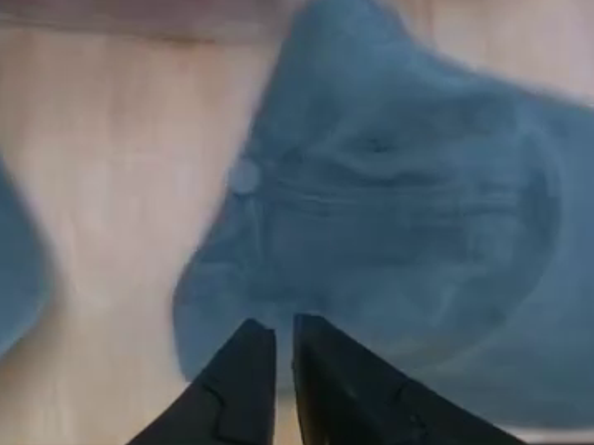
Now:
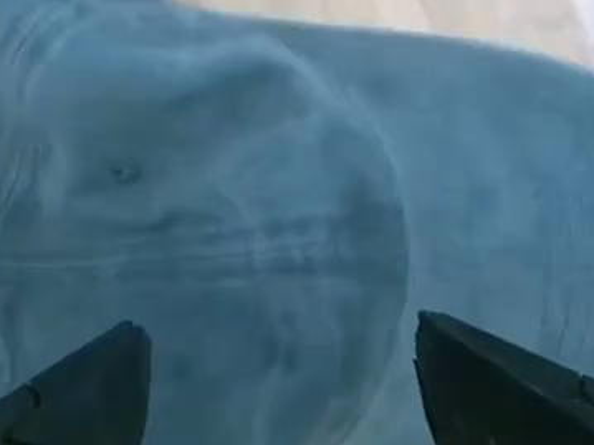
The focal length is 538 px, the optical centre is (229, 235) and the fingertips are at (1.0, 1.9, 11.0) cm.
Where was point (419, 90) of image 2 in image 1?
[587, 137]
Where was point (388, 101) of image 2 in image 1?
[565, 137]
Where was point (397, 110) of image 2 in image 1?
[571, 143]
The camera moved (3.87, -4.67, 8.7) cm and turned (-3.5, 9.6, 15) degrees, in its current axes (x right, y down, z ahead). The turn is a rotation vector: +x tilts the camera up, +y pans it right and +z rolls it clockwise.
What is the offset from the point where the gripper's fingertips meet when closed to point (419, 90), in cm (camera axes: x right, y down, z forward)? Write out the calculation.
Same point in image 1: (587, 137)
Lens distortion: small
With the camera's turn undone = (587, 137) rotated by (3.5, -9.6, -15) degrees = (437, 40)
Parallax in y = 40 − 90 = -50 px
Pixels from centre = 40 − 235 = -195 px
Depth = (focal length × move down − pixels from centre × move ahead) / parallax = (538 × (-4.67) − (-195) × 8.7) / (-50) = (-2512.46 − (-1696.5)) / (-50) = -815.96 / (-50) = 16.3 cm
Right of the camera = (x − centre x) × depth / focal length = (419 − 229) × 16.3 / 538 = 5.8 cm
Down from the camera = (y − centre y) × depth / focal length = (90 − 235) × 16.3 / 538 = -4.4 cm
From the fingertips = (right, down, depth) − fingertips = (5.8, -4.4, 16.3) − (1.0, 1.9, 11.0) = (4.8, -6.3, 5.3) cm
Between the fingers? no
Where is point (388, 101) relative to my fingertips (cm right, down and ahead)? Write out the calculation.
Same point in image 1: (565, 137)
Lens distortion: small
With the camera's turn undone = (565, 137) rotated by (3.5, -9.6, -15) degrees = (419, 45)
Parallax in y = 45 − 101 = -56 px
Pixels from centre = 45 − 235 = -190 px
Depth = (focal length × move down − pixels from centre × move ahead) / parallax = (538 × (-4.67) − (-190) × 8.7) / (-56) = (-2512.46 − (-1653)) / (-56) = -859.46 / (-56) = 15.3 cm
Right of the camera = (x − centre x) × depth / focal length = (388 − 229) × 15.3 / 538 = 4.5 cm
Down from the camera = (y − centre y) × depth / focal length = (101 − 235) × 15.3 / 538 = -3.8 cm
From the fingertips = (right, down, depth) − fingertips = (4.5, -3.8, 15.3) − (1.0, 1.9, 11.0) = (3.5, -5.7, 4.3) cm
Between the fingers? no
